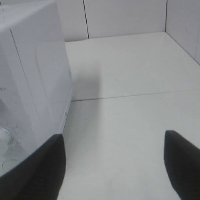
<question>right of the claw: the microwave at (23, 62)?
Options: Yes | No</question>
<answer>No</answer>
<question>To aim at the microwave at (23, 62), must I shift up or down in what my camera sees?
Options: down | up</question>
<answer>up</answer>
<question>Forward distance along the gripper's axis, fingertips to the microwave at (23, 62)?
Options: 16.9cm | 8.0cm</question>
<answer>16.9cm</answer>
